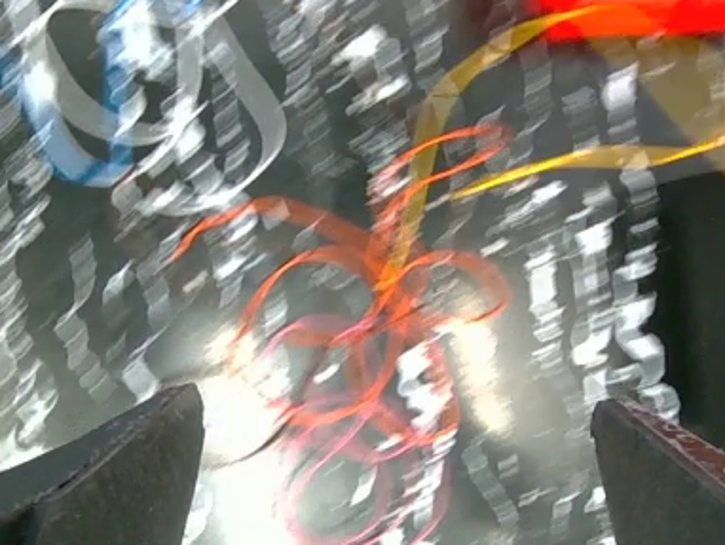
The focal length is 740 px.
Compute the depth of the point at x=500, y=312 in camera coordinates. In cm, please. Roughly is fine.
Maybe 47 centimeters.
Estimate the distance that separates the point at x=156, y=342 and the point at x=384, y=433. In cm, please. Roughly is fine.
Looks like 14 centimeters.
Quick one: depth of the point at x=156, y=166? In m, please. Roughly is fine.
The camera is 0.41 meters from the point at x=156, y=166.
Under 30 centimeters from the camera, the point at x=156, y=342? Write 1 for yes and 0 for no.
0
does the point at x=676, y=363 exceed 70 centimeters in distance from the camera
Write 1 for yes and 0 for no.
0
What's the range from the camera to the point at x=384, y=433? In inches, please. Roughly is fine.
It's roughly 17 inches from the lens.
